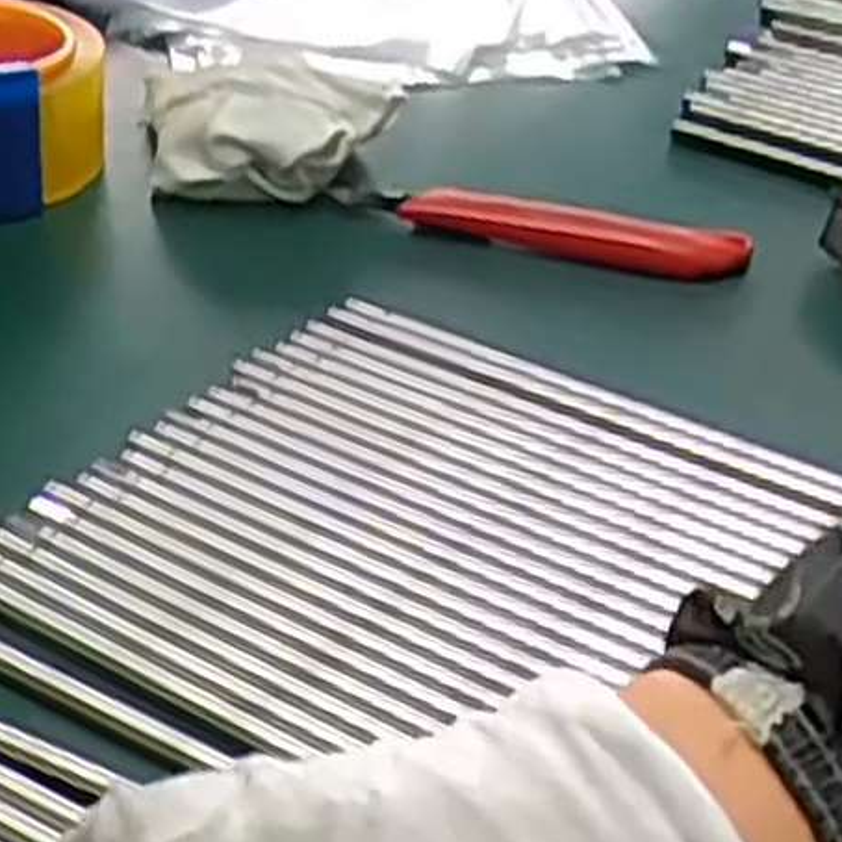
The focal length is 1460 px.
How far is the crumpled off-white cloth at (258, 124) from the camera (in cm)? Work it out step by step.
Opposite edges: (143, 94), (404, 100)
Real size ≈ 10.2 cm
Size in the image = √((404 − 143)² + (100 − 94)²) = 261 px
Depth = focal length × real size / size in the image = 1460 × 10.2 / 261 = 57.1 cm
